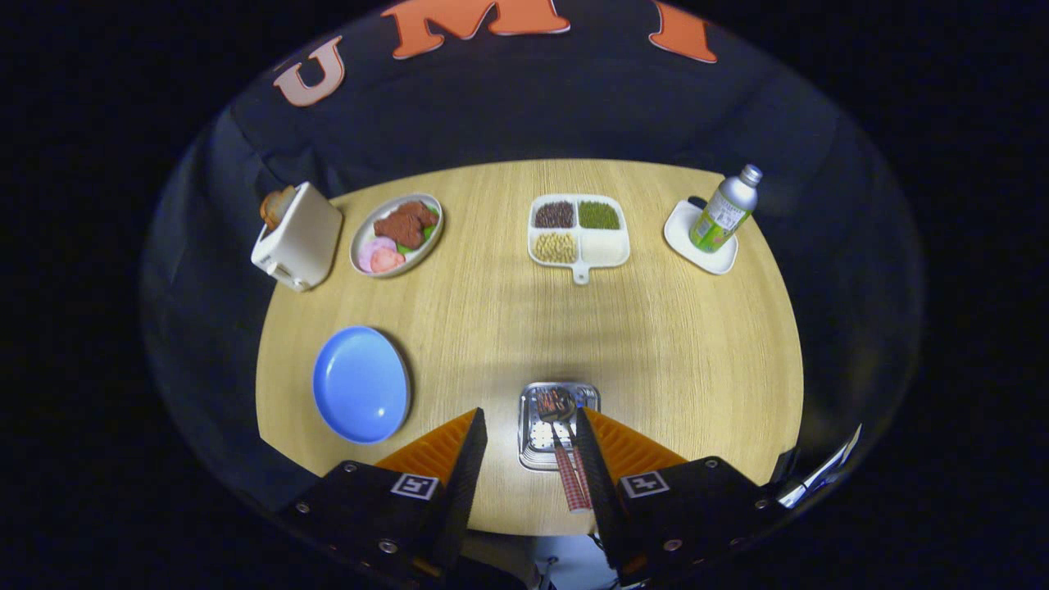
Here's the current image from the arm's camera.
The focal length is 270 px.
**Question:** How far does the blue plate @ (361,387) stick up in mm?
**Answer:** 29

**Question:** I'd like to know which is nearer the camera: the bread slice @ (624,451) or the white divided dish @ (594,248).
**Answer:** bread slice

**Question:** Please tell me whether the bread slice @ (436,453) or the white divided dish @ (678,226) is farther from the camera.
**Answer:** white divided dish

